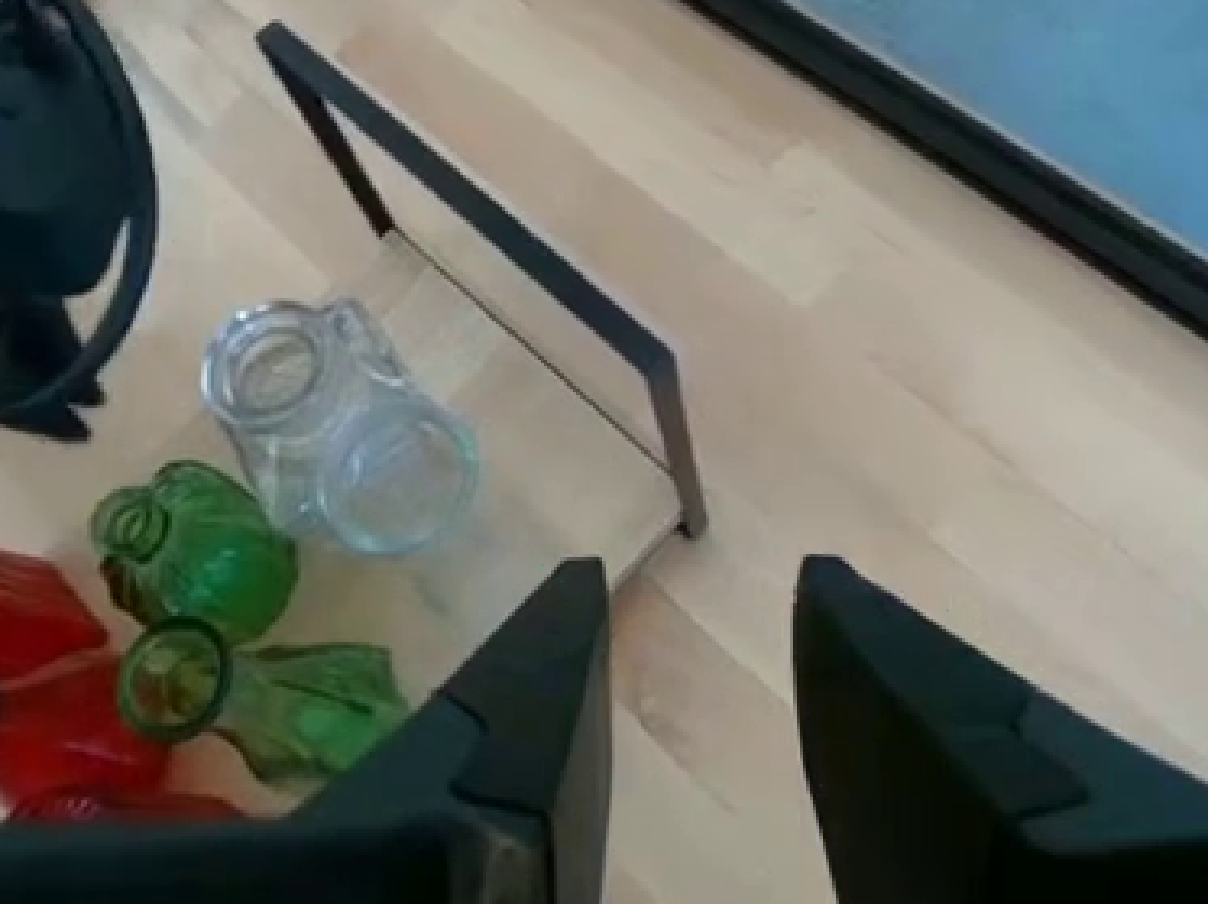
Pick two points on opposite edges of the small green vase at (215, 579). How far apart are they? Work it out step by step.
Actual size ~ 7.3 cm
Edges: (125, 489), (264, 629)
Size in pixels = sqrt((264 - 125)**2 + (629 - 489)**2) = 197 px
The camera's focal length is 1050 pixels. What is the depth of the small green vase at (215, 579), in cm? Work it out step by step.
Distance = focal length * actual size / size in pixels = 1050 * 7.3 / 197 = 38.9 cm
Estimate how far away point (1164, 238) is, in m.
0.457
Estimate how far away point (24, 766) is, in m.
0.320
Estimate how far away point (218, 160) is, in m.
0.589
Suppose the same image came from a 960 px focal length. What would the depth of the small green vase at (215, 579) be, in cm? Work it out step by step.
Distance = focal length * actual size / size in pixels = 960 * 7.3 / 197 = 35.6 cm
